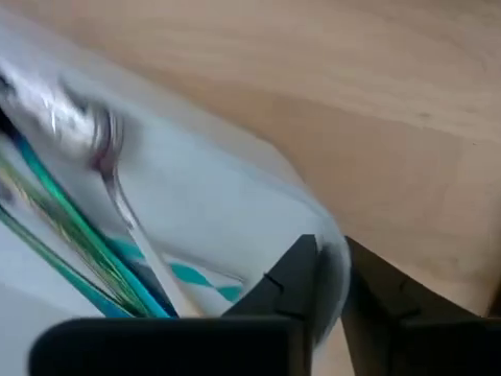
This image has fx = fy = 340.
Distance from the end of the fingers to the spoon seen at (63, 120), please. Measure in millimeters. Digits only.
120
